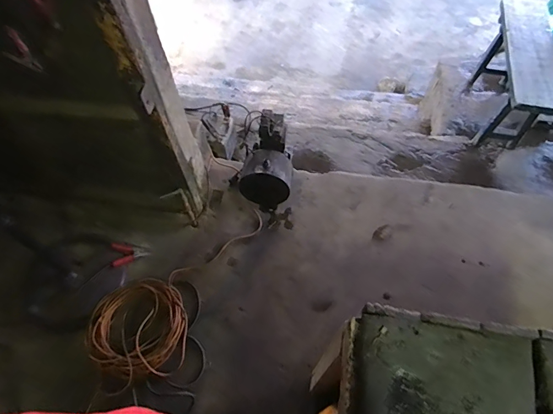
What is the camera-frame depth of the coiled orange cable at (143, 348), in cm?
147.0
